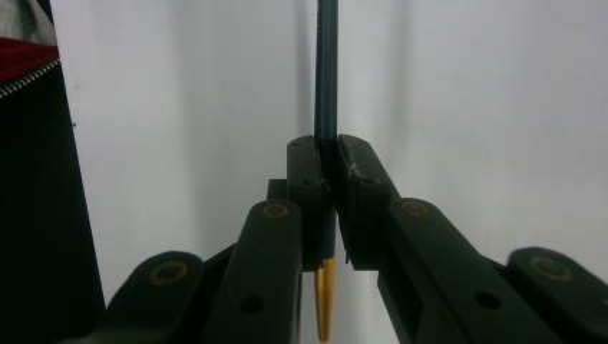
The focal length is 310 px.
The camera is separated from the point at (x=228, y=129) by 0.15 m.
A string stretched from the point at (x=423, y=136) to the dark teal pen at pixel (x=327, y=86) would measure 0.07 m.
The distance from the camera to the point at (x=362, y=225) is 0.07 m.
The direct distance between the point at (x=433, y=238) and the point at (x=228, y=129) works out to 0.12 m.
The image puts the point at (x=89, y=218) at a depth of 0.17 m.
